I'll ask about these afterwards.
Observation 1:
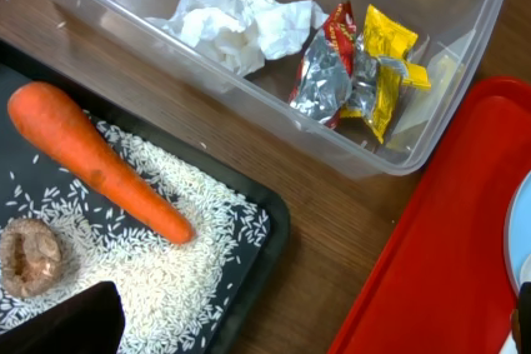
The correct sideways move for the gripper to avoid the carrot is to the right.
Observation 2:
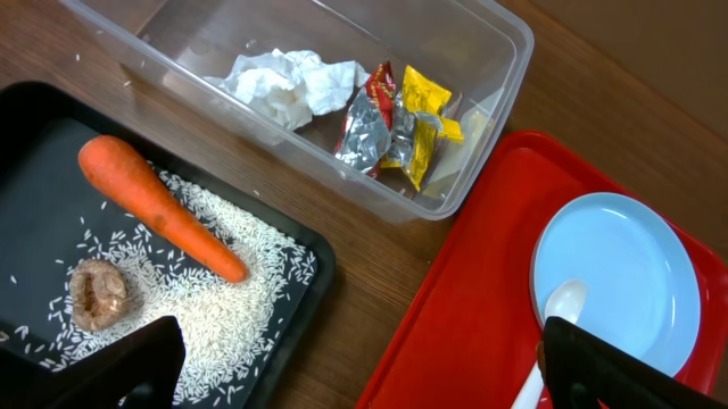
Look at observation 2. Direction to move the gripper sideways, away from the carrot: right.
